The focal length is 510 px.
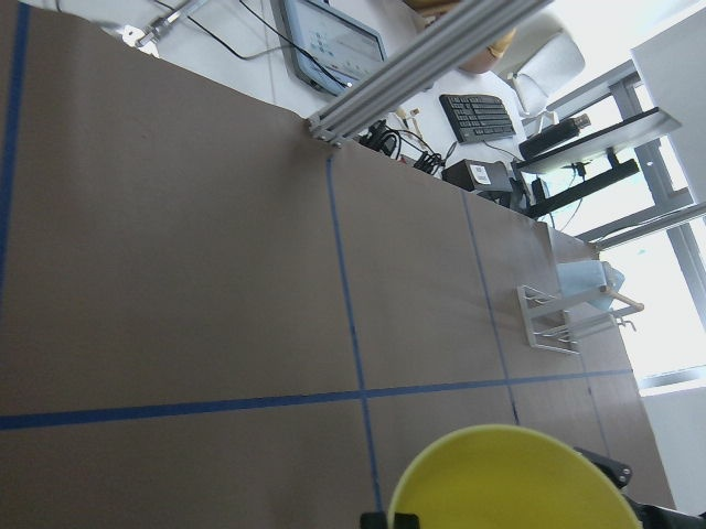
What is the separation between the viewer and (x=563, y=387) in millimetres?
1045

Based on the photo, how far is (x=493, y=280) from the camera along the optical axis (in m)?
0.997

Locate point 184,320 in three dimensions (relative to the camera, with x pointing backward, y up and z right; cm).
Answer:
(-50.1, -5.2, -16.5)

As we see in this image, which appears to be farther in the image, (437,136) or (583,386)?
(437,136)

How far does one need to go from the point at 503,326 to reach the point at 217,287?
1.974ft

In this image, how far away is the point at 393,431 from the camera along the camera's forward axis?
649mm

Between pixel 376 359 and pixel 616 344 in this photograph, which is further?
pixel 616 344

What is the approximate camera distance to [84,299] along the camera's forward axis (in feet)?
1.448

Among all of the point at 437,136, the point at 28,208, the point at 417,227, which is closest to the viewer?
the point at 28,208

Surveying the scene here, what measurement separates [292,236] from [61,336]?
0.298 meters

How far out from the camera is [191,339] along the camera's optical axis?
0.498 metres

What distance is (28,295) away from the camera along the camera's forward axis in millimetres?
411

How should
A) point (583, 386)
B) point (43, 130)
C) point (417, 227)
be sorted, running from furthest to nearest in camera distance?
point (583, 386)
point (417, 227)
point (43, 130)

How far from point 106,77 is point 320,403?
1.380 ft

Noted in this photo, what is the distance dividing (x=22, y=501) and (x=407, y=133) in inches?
39.86

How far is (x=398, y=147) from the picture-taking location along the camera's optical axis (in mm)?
1116

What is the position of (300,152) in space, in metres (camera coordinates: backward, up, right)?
(-0.720, 0.161, -0.074)

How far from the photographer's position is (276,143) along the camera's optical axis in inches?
27.14

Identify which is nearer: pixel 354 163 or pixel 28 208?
pixel 28 208

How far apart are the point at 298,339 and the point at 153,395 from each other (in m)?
0.182

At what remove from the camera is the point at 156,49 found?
74.7cm

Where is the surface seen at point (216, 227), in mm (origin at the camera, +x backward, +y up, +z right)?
(-569, 44, -152)

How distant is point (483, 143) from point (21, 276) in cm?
129.0
